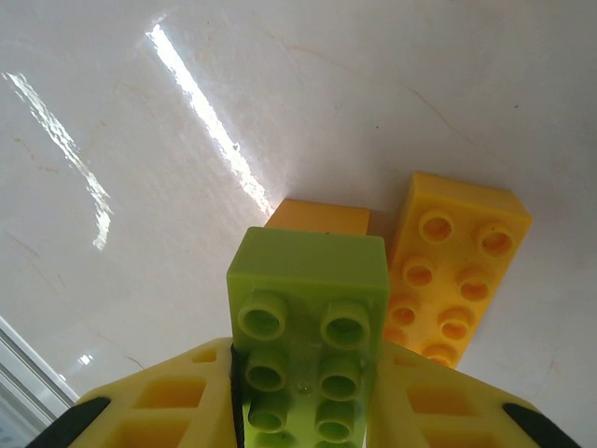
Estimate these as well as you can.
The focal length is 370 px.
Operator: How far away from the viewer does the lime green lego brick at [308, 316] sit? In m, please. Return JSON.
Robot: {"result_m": 0.075}
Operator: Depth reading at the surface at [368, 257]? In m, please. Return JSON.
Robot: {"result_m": 0.079}
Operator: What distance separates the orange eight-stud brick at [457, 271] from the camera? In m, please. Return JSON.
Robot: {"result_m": 0.108}
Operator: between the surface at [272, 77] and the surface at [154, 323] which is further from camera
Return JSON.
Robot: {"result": "surface at [154, 323]"}
